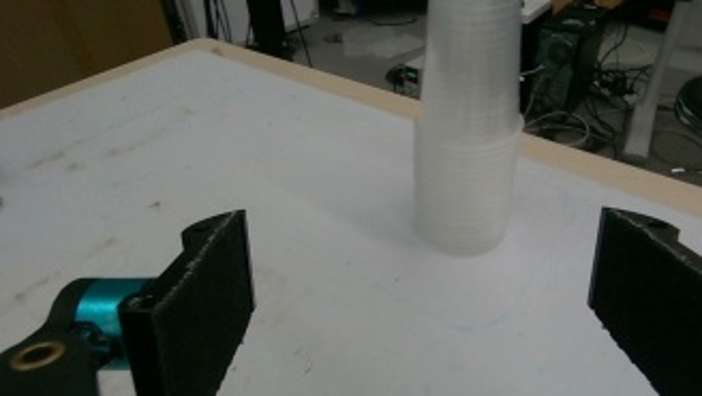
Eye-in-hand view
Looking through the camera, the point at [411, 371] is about 26.3 cm away.
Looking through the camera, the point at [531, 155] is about 45.9 cm away.
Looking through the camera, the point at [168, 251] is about 36.1 cm away.
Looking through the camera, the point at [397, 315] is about 29.5 cm away.
